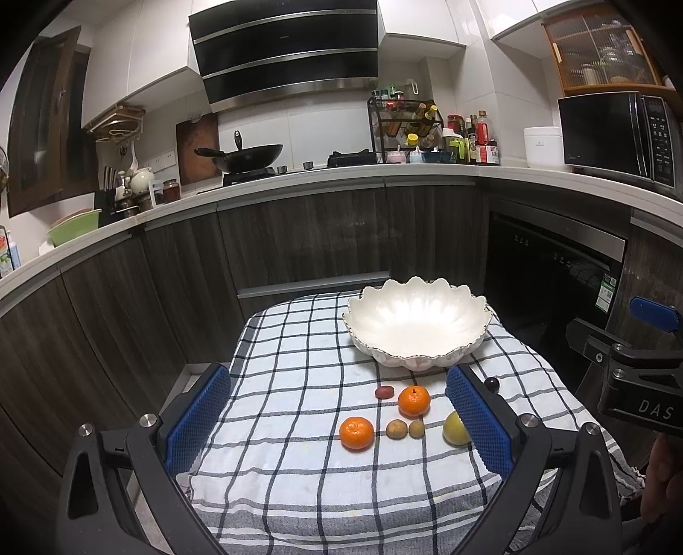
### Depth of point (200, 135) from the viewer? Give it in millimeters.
1130 mm

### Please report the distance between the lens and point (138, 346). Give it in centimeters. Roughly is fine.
76 cm

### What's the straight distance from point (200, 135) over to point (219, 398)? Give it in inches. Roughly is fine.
61 in

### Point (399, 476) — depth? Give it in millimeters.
245 mm

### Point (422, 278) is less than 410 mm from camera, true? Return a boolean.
false

